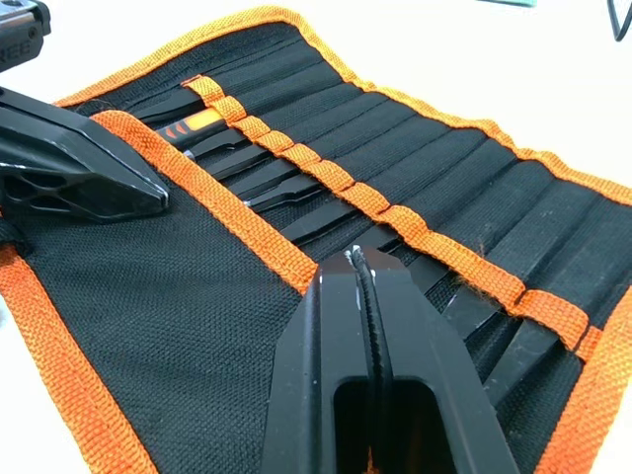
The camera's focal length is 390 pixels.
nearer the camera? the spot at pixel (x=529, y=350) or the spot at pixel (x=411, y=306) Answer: the spot at pixel (x=411, y=306)
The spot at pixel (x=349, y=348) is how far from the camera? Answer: 6.1 centimeters
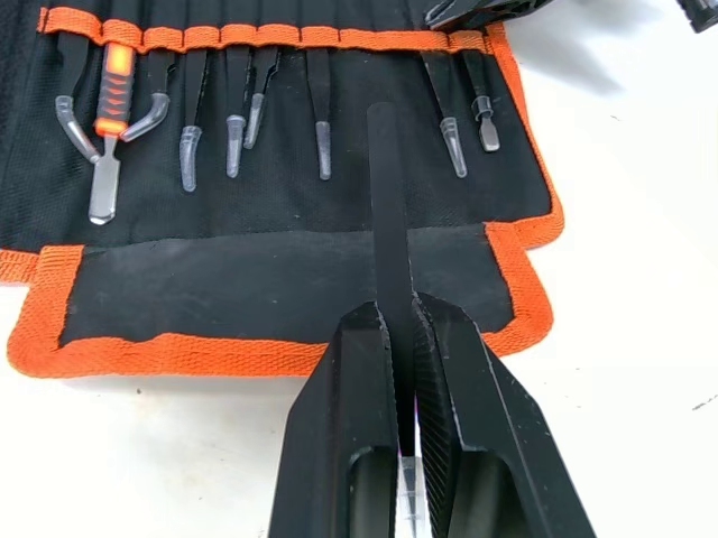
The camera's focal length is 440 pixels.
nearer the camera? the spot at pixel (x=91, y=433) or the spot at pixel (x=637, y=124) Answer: the spot at pixel (x=91, y=433)
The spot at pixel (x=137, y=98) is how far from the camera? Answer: 15.8 centimeters
